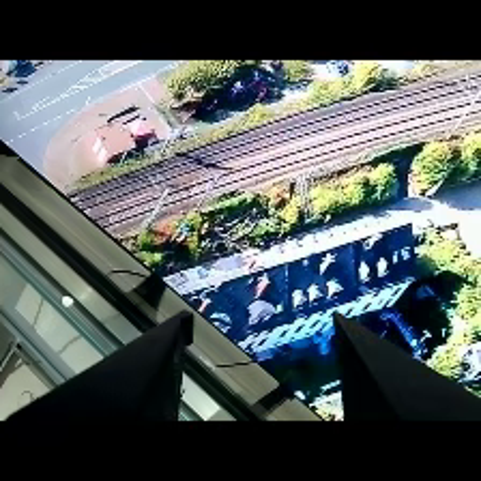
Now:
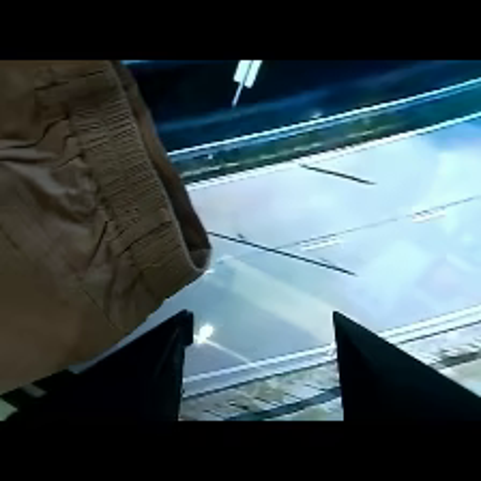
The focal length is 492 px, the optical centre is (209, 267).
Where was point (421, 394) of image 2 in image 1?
on the gripper
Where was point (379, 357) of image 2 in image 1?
on the gripper
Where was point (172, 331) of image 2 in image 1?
on the gripper
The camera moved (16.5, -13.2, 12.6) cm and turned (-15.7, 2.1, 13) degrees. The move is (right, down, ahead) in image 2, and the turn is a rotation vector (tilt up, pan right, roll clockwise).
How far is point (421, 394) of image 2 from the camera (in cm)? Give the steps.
In image 1: it moves with the camera, so can't triangulate
Depth ≈ 10.6 cm
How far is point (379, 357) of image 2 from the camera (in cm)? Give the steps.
In image 1: it moves with the camera, so can't triangulate
Depth ≈ 12.8 cm
